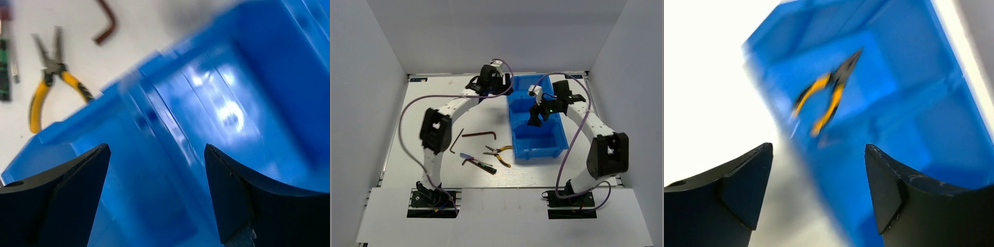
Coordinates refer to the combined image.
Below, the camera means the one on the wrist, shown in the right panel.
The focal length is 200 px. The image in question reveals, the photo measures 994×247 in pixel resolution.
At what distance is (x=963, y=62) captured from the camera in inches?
17.77

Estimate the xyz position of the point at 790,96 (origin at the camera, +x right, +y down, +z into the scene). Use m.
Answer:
(-0.050, -0.041, 0.292)

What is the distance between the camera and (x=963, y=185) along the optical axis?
299 mm

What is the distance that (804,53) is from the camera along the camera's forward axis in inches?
12.03

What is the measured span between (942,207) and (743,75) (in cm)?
27.6

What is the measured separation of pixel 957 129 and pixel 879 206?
0.874ft

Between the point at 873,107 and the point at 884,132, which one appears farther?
the point at 873,107

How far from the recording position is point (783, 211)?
274 mm

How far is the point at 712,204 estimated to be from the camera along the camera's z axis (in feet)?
0.240

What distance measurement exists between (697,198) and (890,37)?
13.53 inches

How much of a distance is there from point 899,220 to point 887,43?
0.320 m

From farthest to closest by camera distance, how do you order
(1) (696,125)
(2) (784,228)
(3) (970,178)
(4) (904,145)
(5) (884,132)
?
(4) (904,145) → (3) (970,178) → (2) (784,228) → (1) (696,125) → (5) (884,132)

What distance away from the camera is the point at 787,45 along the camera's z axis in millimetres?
262

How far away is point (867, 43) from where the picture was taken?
34.9cm

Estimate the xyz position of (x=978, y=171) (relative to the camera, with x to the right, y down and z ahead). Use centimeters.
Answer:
(23.4, 7.0, 30.6)

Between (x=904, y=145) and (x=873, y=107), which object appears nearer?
(x=873, y=107)

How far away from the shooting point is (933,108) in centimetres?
32.5

